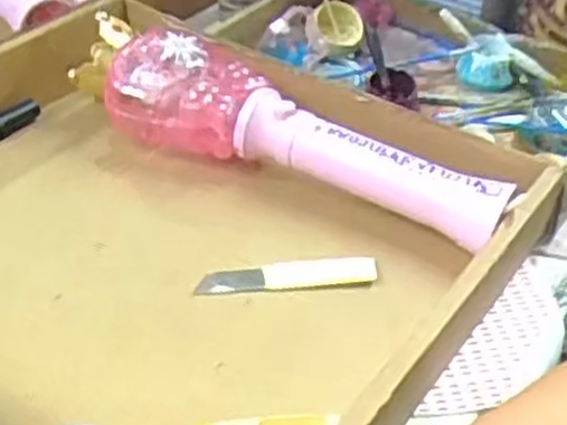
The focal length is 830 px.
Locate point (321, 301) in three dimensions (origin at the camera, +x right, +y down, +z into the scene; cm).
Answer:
(2.2, 5.2, 47.7)

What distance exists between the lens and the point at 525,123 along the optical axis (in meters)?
0.605

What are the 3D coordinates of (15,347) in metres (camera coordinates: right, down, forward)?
(-0.142, 0.071, 0.441)

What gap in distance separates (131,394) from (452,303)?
0.556ft

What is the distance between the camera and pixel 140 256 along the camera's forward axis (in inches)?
19.81

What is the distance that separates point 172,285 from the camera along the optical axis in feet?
1.587

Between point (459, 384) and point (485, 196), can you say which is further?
point (485, 196)

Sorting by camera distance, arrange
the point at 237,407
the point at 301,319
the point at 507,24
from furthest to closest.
the point at 507,24, the point at 301,319, the point at 237,407

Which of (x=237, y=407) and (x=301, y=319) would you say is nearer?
(x=237, y=407)

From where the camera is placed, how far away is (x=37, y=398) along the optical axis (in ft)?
1.366

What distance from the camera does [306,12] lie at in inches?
26.48

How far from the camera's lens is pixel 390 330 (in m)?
0.467

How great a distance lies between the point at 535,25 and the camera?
0.676 m

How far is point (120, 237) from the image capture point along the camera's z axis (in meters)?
0.512

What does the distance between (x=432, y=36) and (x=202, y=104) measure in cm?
27.3

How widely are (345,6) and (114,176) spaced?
0.249m

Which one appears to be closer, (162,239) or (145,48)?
(162,239)

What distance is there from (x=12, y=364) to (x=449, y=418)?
229 mm

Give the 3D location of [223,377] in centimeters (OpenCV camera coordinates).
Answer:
(-3.2, 8.6, 43.0)

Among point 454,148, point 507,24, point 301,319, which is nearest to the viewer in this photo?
point 301,319

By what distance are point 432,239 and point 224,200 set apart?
139 mm

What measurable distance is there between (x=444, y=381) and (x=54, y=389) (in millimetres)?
205

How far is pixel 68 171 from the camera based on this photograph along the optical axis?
559mm
